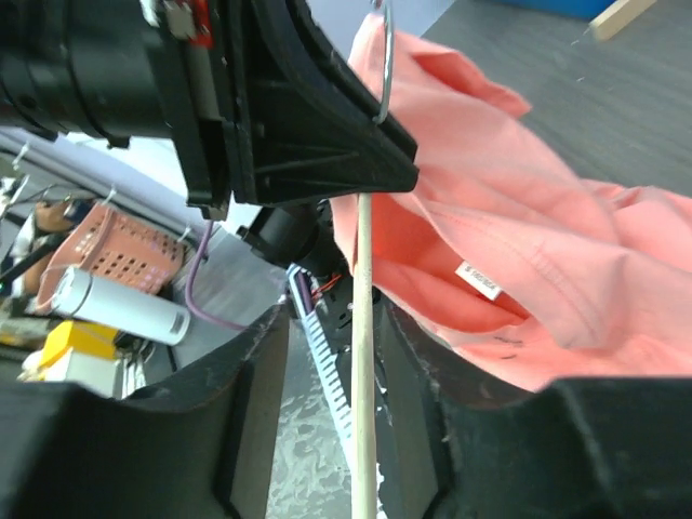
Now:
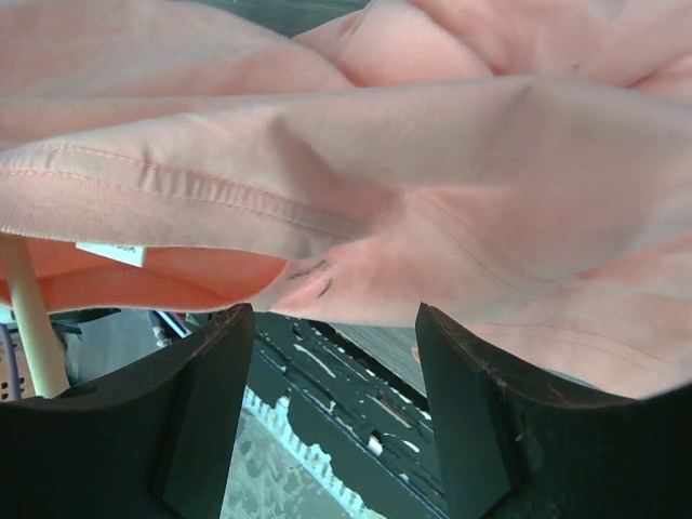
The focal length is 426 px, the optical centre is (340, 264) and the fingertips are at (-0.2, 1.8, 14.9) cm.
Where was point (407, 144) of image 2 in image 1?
[677, 307]
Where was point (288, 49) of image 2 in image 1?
[589, 197]
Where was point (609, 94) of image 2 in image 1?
out of view
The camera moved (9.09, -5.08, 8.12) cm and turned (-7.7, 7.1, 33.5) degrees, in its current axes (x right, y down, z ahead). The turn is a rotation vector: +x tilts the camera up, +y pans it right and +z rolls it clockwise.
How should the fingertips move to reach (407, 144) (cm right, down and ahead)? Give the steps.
In image 1: (677, 307)
Lens distortion: small
Corrected for the turn = (677, 307) rotated by (7.7, -7.1, -33.5) degrees = (562, 84)
Disparity in x = 562 - 407 = 155 px
Pixels from centre = 562 - 340 = 222 px
Depth = (focal length * move right - pixels from centre * move ahead) / disparity = (426 * 9.09 - 222 * 8.12) / 155 = (3872.34 - 1802.64) / 155 = 2069.7 / 155 = 13.4 cm
Right of the camera = (x - centre x) * depth / focal length = (407 - 340) * 13.4 / 426 = 2.1 cm
Down from the camera = (y - centre y) * depth / focal length = (144 - 264) * 13.4 / 426 = -3.8 cm
Offset = (right, down, depth) - fingertips = (2.1, -3.8, 13.4) - (-0.2, 1.8, 14.9) = (2.3, -5.6, -1.5) cm
Between the fingers? no
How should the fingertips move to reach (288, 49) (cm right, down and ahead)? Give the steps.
In image 1: (589, 197)
Lens distortion: small
Corrected for the turn = (589, 197) rotated by (7.7, -7.1, -33.5) degrees = (443, 32)
Disparity in x = 443 - 288 = 155 px
Pixels from centre = 443 - 340 = 103 px
Depth = (focal length * move right - pixels from centre * move ahead) / disparity = (426 * 9.09 - 103 * 8.12) / 155 = (3872.34 - 836.36) / 155 = 3035.98 / 155 = 19.6 cm
Right of the camera = (x - centre x) * depth / focal length = (288 - 340) * 19.6 / 426 = -2.4 cm
Down from the camera = (y - centre y) * depth / focal length = (49 - 264) * 19.6 / 426 = -9.9 cm
Offset = (right, down, depth) - fingertips = (-2.4, -9.9, 19.6) - (-0.2, 1.8, 14.9) = (-2.2, -11.7, 4.7) cm
Between the fingers? no
